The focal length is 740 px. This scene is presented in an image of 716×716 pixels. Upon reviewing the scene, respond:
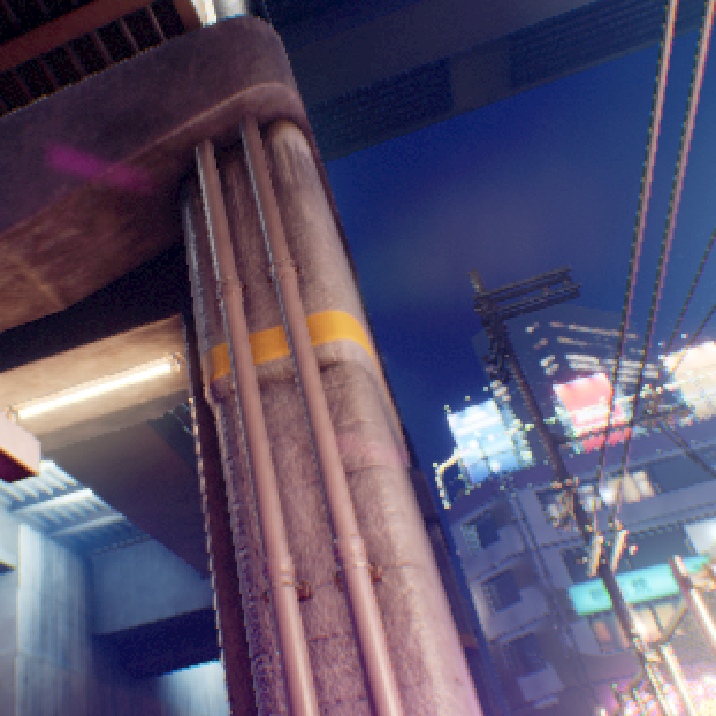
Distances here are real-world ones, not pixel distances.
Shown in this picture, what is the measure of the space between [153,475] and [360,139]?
858 inches

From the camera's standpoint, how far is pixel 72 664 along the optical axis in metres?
17.8

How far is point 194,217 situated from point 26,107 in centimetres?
290

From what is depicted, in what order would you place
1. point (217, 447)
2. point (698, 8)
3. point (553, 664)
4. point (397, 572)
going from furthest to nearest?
point (553, 664), point (698, 8), point (217, 447), point (397, 572)

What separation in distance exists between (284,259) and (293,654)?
3.39 metres

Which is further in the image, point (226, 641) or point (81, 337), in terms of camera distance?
point (81, 337)

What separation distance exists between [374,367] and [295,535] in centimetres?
187

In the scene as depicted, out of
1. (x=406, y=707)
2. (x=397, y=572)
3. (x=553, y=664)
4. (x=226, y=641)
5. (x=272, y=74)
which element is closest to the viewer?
(x=406, y=707)

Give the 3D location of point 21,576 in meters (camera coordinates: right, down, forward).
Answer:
(-8.01, 5.18, 16.62)

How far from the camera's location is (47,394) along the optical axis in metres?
8.82

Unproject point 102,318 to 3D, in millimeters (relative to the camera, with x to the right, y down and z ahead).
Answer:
(-3069, -462, 8370)

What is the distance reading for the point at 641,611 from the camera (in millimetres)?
35774

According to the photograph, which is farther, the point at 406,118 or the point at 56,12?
the point at 406,118

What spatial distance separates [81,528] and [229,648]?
13837 mm

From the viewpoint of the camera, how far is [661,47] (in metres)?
4.05

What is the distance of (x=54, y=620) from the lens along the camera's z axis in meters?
17.5

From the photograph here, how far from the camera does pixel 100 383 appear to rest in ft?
29.1

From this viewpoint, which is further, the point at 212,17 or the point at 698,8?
the point at 698,8

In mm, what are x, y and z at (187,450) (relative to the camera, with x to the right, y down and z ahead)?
(-3490, 1838, 14448)

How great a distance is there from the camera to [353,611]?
5087 mm

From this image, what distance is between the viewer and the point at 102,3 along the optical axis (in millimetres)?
7885

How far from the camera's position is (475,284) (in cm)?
1482

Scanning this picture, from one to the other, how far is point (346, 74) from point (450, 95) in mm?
5761
